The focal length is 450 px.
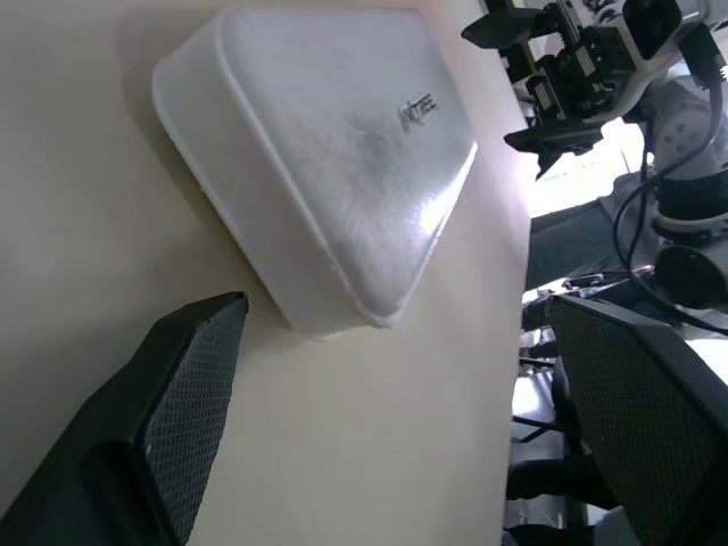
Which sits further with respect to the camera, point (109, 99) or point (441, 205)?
point (441, 205)

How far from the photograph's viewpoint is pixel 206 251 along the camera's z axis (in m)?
0.10

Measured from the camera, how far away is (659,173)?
347 mm

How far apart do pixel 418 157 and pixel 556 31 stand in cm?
19.2

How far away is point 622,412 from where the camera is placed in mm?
72

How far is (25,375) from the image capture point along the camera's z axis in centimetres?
7.3

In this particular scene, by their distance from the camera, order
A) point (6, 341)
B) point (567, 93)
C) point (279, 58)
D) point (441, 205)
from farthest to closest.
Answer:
point (567, 93) → point (441, 205) → point (279, 58) → point (6, 341)

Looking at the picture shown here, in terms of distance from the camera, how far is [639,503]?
68 millimetres

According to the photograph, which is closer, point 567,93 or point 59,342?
point 59,342

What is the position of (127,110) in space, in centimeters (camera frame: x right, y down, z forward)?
(-5.1, -3.6, 9.6)

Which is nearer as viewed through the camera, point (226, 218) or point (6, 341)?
point (6, 341)

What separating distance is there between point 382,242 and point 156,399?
0.220 ft

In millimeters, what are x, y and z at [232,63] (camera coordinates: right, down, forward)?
(-26, -42, 89)

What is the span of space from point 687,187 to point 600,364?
349mm

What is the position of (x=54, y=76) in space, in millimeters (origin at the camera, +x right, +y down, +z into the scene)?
(-60, -39, 86)

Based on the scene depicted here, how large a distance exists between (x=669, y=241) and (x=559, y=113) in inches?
7.55

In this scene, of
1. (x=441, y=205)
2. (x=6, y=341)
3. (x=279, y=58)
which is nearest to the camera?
(x=6, y=341)

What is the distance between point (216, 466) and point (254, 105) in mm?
73

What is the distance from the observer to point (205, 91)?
0.09 meters

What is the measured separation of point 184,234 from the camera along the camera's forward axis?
0.328 ft

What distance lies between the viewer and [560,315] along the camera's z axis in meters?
0.10

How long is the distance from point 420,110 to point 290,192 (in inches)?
3.81

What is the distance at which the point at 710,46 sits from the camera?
0.24 m
